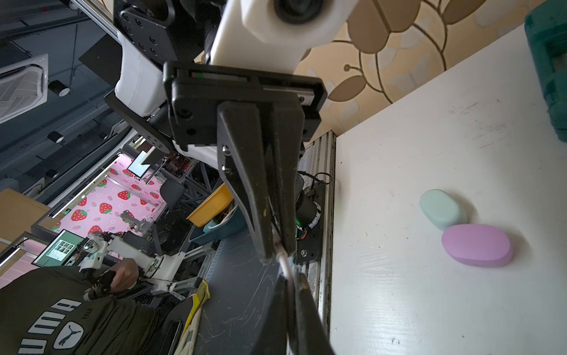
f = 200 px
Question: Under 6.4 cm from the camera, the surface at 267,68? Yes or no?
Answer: no

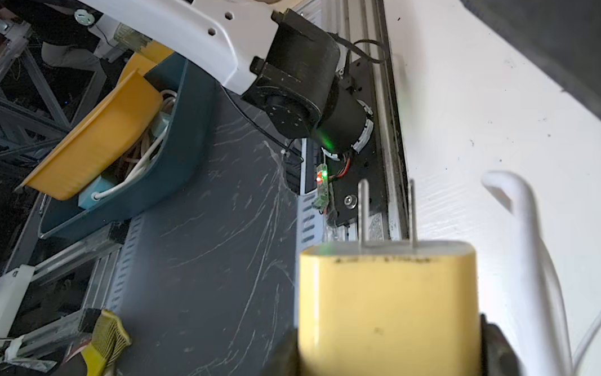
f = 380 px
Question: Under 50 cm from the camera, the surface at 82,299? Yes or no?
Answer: no

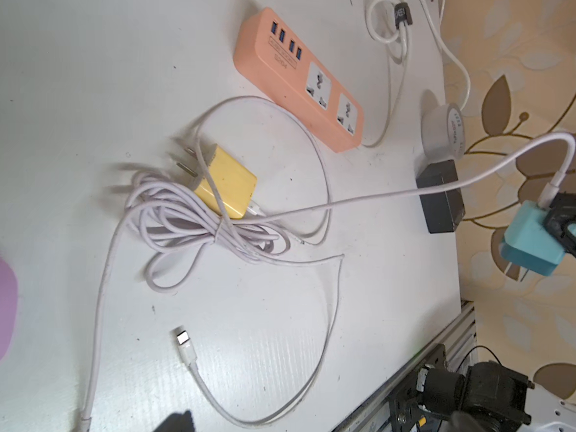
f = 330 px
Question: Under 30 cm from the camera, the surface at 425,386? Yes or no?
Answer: no

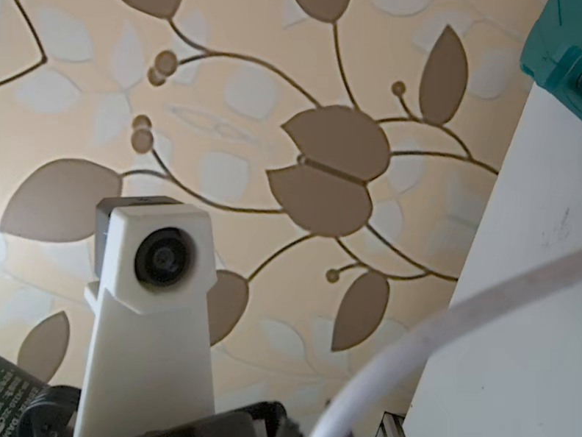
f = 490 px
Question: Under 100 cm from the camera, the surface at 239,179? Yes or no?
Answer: yes

